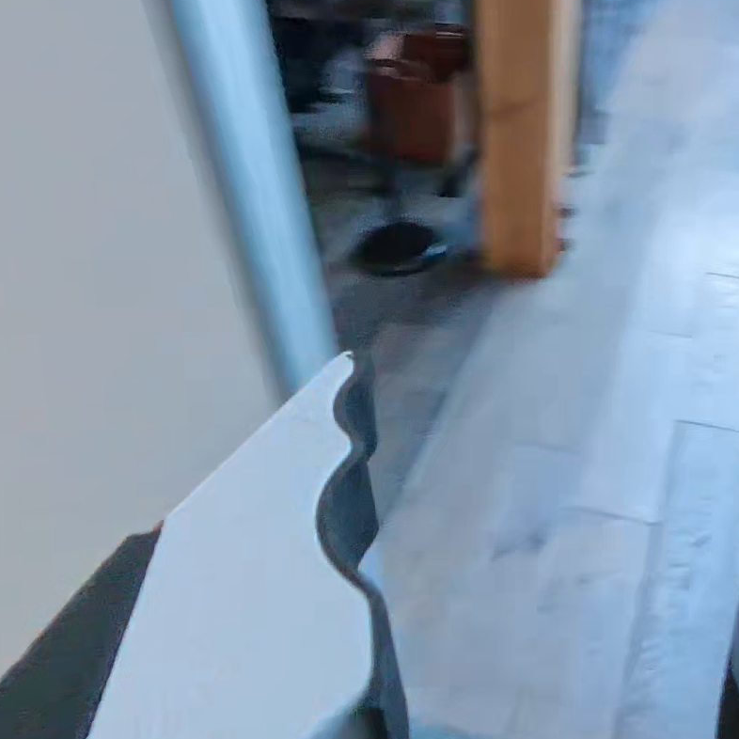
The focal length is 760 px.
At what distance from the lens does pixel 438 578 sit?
135.1 centimetres

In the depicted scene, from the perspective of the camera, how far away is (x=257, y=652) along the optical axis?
7.9cm

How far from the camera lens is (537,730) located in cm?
110.4

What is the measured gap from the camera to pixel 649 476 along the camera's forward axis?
143.9 cm

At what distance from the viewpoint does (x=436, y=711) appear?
3.805 ft

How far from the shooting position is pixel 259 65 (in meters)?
0.627

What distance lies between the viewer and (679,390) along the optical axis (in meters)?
1.614
